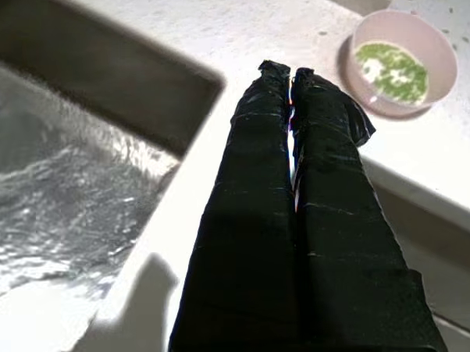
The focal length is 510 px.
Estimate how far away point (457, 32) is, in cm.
61.2
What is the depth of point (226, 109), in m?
0.502
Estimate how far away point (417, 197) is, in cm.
52.9
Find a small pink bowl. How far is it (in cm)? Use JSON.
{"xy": [389, 26], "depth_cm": 56.5}
